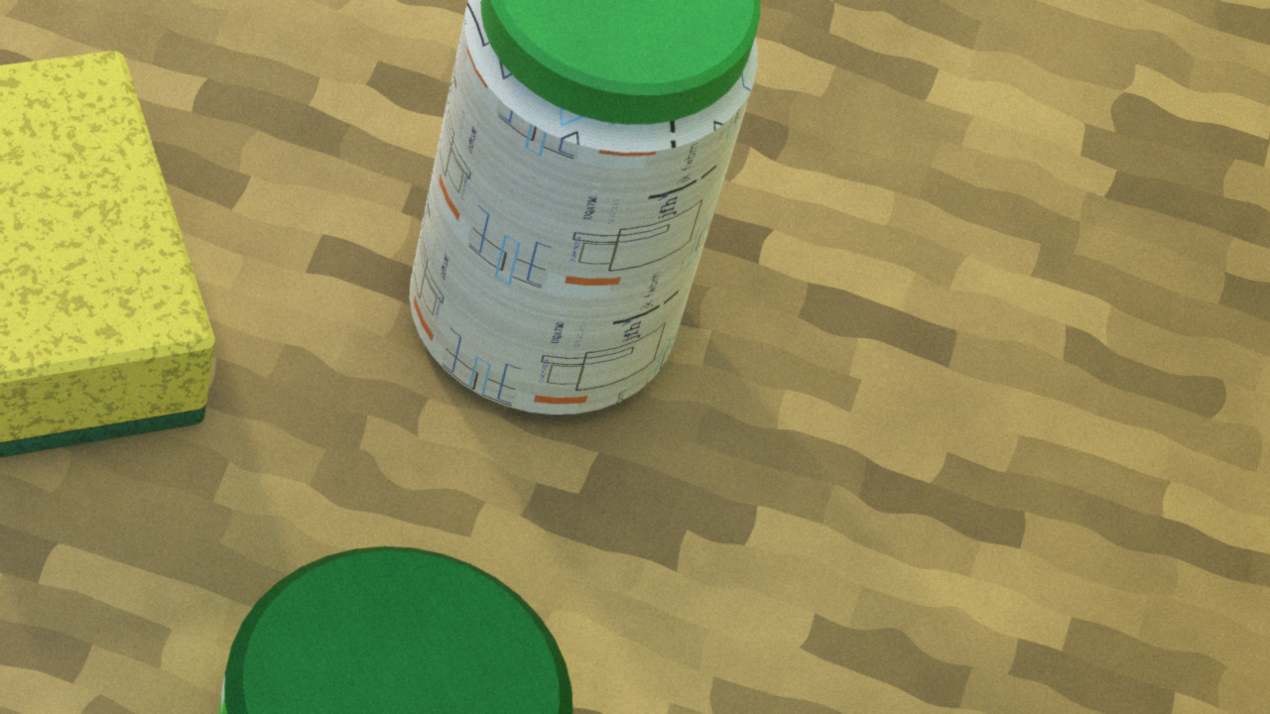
Distance of point (569, 676) from the lens? No need to be exact.
=> 883 mm
Checking: how far is point (168, 540) from my camera right now? No need to be exact.
=> 924 mm
Along the viewing direction, how far away is point (397, 602)? No need to be exact.
=> 883 mm
What's the camera depth reading for point (1121, 308)? No need to be exact.
=> 1026 mm
How far back from the lens is point (630, 89)? No need to be exact.
=> 861 mm
Measure the straight-line distance from point (168, 540) to point (477, 63). No need to be exact.
=> 150 mm
camera to point (305, 217) distance pls
No need to be exact.
=> 994 mm
